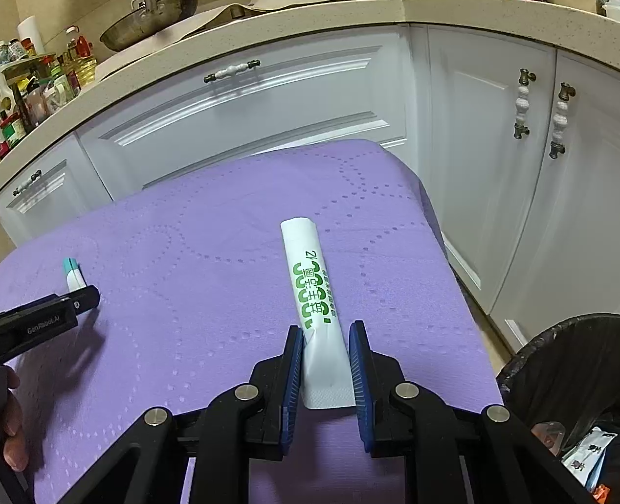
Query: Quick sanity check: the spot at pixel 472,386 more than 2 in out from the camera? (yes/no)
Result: yes
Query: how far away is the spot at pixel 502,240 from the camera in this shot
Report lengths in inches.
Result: 21.3 in
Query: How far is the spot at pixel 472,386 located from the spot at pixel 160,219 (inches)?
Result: 11.3 in
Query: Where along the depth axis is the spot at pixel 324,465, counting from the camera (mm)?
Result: 100 mm
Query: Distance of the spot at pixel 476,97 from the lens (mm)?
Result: 457 mm
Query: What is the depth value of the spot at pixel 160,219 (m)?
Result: 0.270 m
